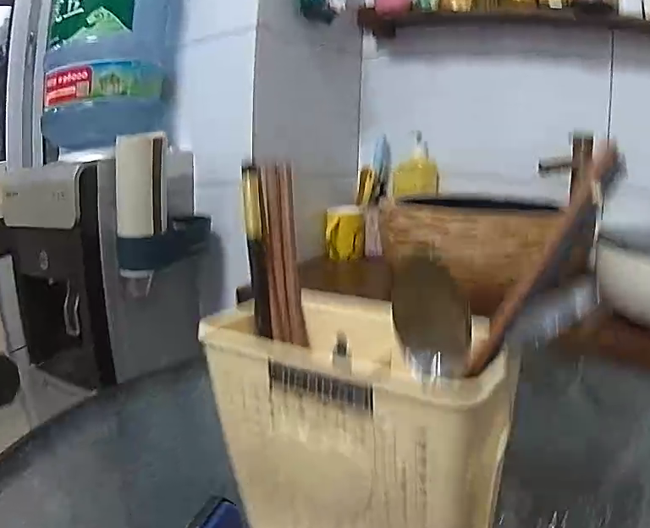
Is the woven basin @ column 476, row 240 farther from the camera than the metal spoon @ column 430, row 316, or is it the other way around?

woven basin

Give me the depth of the cream utensil caddy @ column 365, row 469. (in centimeters) A rough figure will do. Just the number.

20

Compare the depth of the wooden counter @ column 636, row 342 and the spot at column 133, row 187; which is closer to the camera?

wooden counter @ column 636, row 342

For the spot at column 57, row 85 and the spot at column 599, row 405, which is farther from the camera?

spot at column 57, row 85

